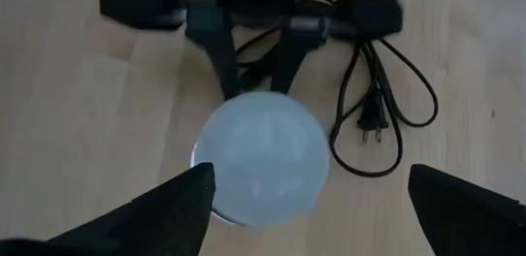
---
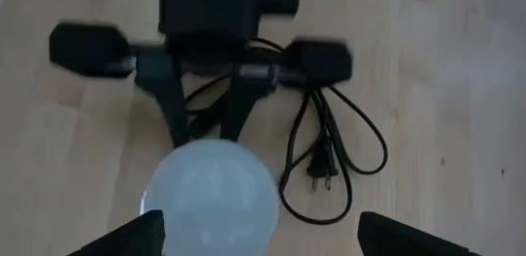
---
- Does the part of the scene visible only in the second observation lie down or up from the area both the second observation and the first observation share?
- up
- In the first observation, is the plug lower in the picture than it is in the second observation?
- no
